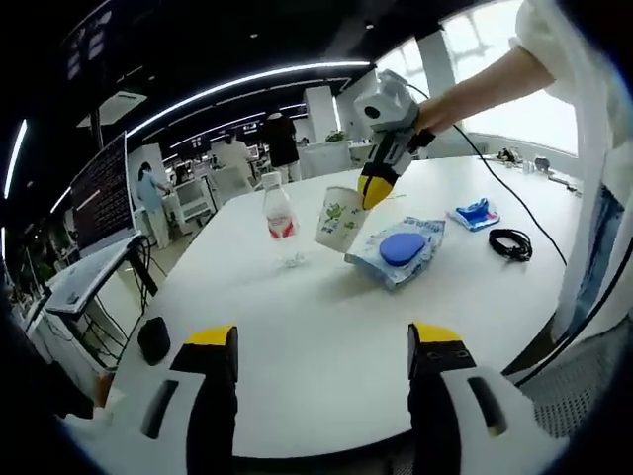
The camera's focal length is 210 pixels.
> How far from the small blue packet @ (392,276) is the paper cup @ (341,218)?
11.7 centimetres
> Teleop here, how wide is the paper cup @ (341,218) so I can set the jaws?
5.9 centimetres
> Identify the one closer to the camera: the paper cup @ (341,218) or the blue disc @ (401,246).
the paper cup
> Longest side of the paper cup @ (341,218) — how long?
8.8 centimetres
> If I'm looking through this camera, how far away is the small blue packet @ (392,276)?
29.9 centimetres
